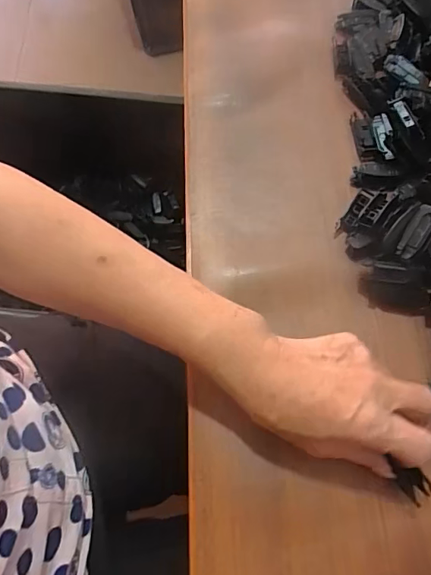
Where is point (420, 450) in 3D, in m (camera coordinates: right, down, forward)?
(0.125, 0.095, 0.284)

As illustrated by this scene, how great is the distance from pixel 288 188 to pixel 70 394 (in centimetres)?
27.2

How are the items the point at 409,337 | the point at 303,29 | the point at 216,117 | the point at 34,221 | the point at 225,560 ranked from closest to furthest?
1. the point at 34,221
2. the point at 225,560
3. the point at 409,337
4. the point at 216,117
5. the point at 303,29

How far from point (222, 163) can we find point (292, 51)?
161 millimetres

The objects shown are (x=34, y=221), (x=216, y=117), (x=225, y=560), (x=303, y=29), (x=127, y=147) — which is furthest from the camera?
(x=127, y=147)

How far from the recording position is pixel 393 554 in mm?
325

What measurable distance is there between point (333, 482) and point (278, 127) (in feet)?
0.983

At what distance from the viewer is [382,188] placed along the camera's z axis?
0.393 meters

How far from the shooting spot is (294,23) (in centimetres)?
46.4

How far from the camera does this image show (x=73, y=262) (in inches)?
11.83

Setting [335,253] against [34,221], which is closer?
[34,221]

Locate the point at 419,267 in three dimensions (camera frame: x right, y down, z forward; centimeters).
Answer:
(16.2, -1.7, 34.9)

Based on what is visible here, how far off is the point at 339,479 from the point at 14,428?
0.782 ft

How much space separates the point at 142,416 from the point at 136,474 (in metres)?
0.046

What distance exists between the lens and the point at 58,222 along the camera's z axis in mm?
299

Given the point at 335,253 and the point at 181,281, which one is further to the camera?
the point at 335,253

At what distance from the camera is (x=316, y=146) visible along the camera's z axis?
41.6 cm

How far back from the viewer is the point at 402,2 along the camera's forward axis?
0.438 metres

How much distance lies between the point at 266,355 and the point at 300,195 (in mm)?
170

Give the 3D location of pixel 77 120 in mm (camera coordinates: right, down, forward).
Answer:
(-271, -339, 898)

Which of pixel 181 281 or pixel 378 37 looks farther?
pixel 378 37

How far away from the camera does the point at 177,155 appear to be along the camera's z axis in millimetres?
947

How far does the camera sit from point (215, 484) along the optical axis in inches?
13.66
